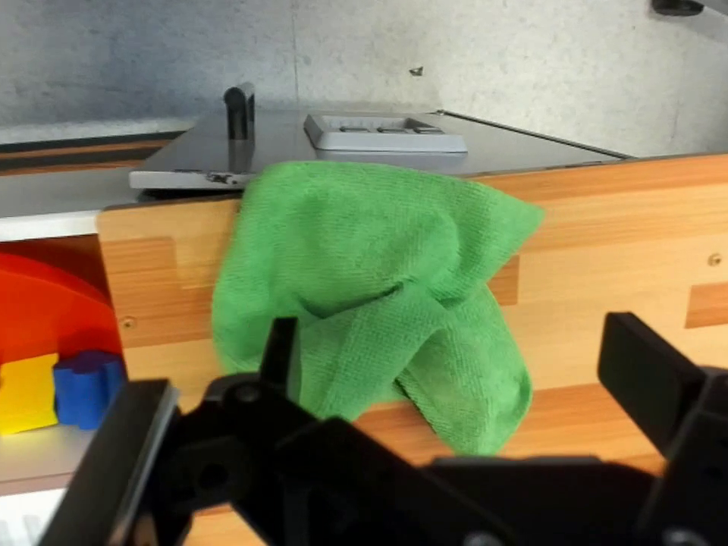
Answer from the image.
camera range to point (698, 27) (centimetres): 86.9
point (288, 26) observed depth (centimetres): 82.5
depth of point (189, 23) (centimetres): 81.1
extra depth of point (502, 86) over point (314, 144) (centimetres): 44.3
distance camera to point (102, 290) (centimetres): 33.1
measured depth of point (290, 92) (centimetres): 85.9
